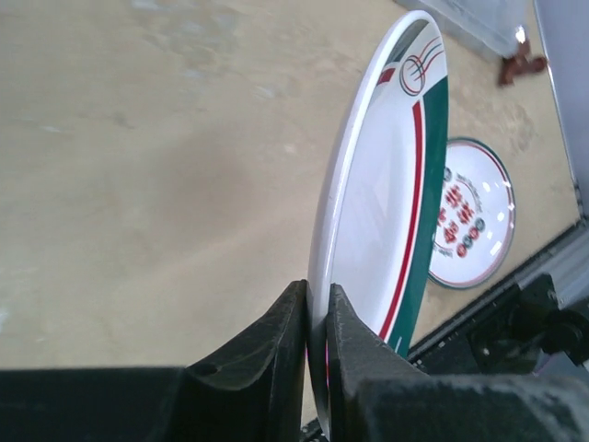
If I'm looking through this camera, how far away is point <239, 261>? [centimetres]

Point <239, 261> appears at a camera distance of 41.6 cm.

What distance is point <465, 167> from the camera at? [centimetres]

Measured from the camera, point <465, 167> is 51.8 cm away.

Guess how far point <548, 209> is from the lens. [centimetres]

In camera coordinates, point <548, 209> has a depth of 61.8 cm.

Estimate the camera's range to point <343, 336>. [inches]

Point <343, 336> appears at a camera distance of 3.5 in.

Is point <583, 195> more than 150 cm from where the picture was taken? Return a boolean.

False

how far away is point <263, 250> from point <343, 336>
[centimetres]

Between point <343, 336> and point <263, 250>, the distance is 33.9 cm.

